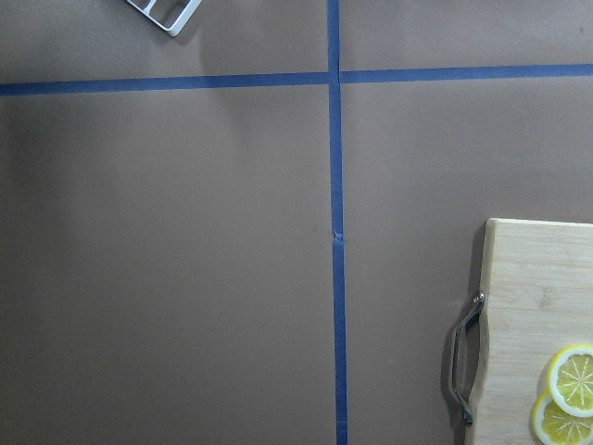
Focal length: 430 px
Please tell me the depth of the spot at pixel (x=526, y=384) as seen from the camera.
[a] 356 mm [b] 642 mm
a
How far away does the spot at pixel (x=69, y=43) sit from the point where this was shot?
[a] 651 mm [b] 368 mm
b
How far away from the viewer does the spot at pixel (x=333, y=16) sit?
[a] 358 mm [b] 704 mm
a
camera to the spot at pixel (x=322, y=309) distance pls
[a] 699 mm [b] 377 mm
b
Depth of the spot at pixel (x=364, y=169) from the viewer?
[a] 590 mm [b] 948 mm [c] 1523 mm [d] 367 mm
d
